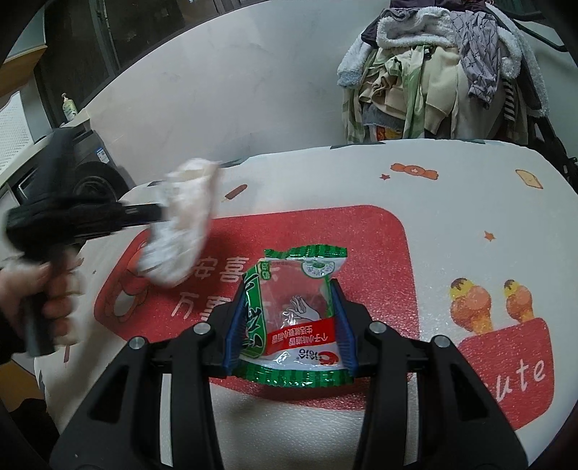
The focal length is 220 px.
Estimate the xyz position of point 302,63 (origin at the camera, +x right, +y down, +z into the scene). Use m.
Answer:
(0.057, -0.713, 0.750)

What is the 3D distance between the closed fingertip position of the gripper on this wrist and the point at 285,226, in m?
0.102

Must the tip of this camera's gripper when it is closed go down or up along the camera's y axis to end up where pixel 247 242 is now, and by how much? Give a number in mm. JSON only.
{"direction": "up", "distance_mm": 25}

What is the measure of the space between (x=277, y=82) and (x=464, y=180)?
2.905ft

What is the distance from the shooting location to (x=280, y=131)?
95.8 cm

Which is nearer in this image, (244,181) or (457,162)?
(457,162)

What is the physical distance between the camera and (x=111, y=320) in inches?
7.32

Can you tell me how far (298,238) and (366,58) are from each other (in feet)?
2.507

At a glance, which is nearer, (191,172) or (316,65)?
(191,172)

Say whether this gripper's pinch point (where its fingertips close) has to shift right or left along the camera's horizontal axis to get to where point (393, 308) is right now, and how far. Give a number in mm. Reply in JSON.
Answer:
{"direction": "right", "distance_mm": 68}

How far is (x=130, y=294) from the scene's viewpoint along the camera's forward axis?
0.211 m

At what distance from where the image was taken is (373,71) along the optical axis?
1.792ft

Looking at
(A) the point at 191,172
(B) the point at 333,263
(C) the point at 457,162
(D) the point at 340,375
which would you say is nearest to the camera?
(D) the point at 340,375

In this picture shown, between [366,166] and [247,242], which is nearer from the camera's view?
[247,242]

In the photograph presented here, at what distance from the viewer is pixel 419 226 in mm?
172

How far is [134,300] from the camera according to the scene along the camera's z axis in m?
0.201

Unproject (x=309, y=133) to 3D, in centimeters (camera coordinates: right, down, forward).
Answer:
(9.1, -45.7, 96.3)

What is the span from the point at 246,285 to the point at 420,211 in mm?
168

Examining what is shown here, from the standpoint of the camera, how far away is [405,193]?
0.208 meters

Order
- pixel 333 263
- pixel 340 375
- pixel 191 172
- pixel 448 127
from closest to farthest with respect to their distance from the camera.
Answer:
1. pixel 340 375
2. pixel 333 263
3. pixel 191 172
4. pixel 448 127

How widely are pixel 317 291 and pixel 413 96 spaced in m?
0.552

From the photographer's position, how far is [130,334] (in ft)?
0.546

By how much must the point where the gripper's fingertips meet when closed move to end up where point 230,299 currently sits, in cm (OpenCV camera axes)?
(-5.0, 2.0, 4.5)

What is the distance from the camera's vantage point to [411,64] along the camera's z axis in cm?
37.9

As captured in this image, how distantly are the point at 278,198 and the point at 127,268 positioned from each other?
237mm

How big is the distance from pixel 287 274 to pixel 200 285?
0.116 metres

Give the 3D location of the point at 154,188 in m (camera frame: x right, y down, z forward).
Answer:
(-0.314, -0.099, 0.443)
